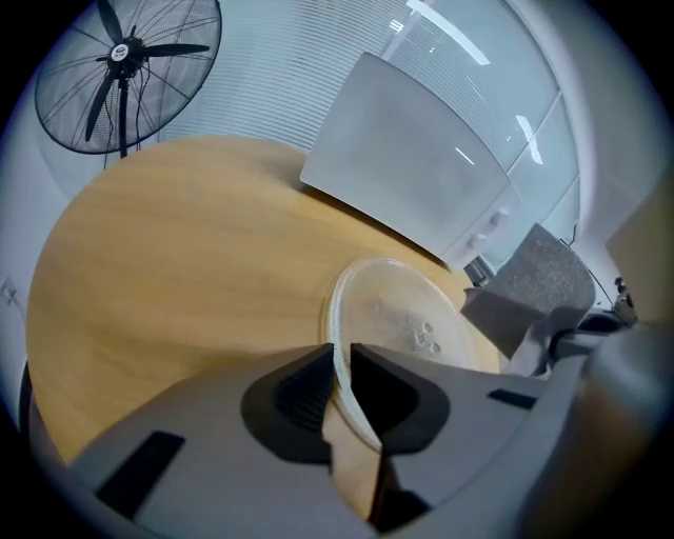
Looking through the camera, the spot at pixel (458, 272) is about 43.6cm away.
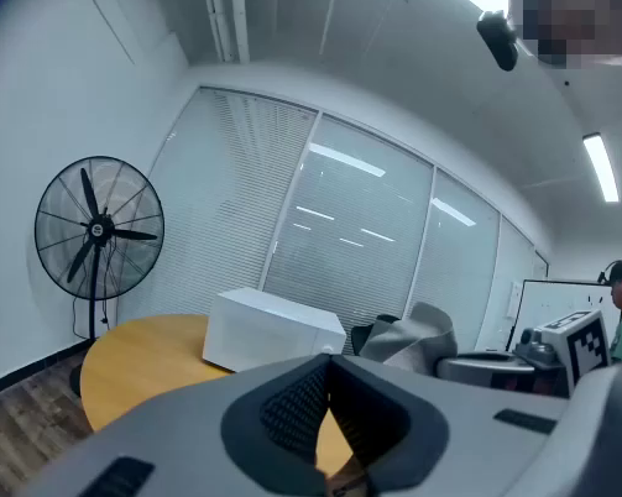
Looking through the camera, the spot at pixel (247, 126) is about 129.0cm away.
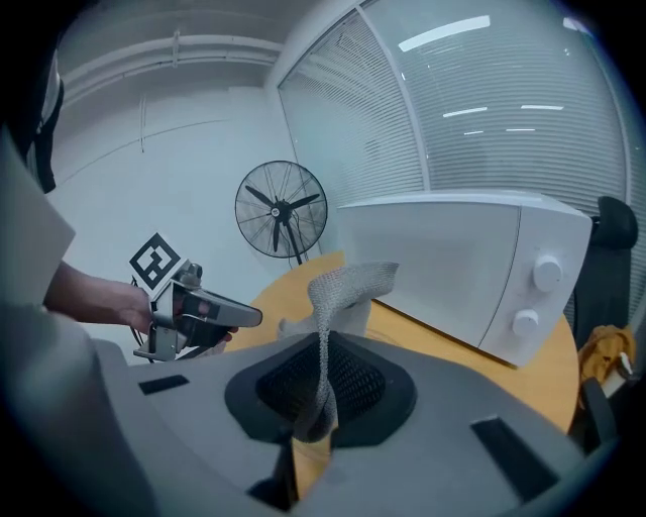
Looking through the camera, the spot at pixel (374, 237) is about 31.0cm away.
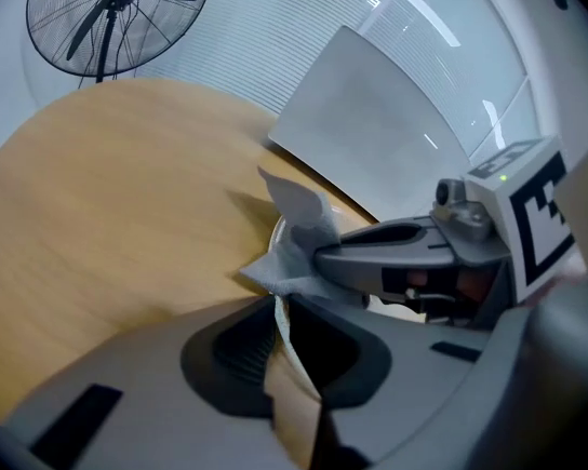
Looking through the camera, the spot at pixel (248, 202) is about 17.3cm away.
